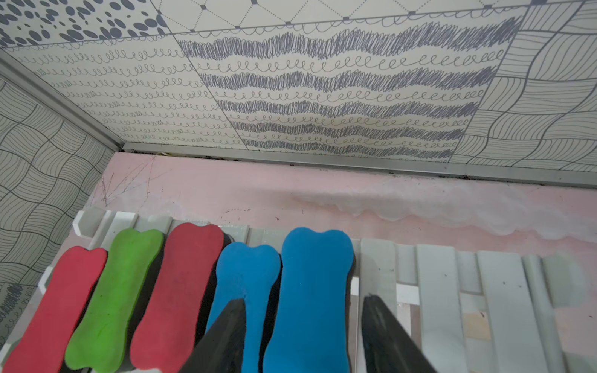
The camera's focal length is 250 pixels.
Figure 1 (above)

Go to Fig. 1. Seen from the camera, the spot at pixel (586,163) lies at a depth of 39 centimetres.
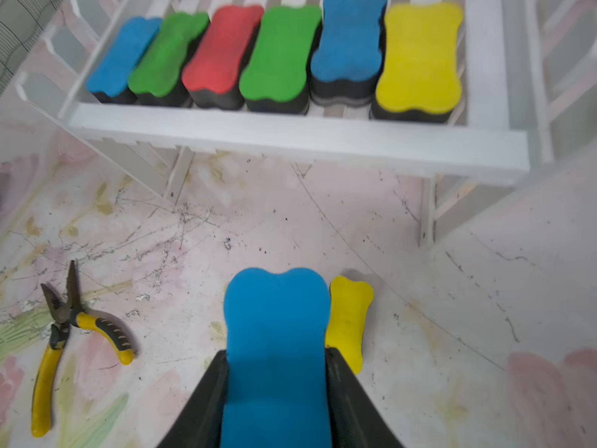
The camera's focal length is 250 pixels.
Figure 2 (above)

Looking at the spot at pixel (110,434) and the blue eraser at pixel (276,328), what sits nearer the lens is the blue eraser at pixel (276,328).
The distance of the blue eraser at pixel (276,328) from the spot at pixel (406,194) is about 23 centimetres.
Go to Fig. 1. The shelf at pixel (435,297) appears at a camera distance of 13 centimetres.
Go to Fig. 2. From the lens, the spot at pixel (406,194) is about 27 centimetres away.
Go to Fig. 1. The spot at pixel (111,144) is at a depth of 66 centimetres.
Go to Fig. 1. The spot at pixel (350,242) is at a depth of 14 centimetres.
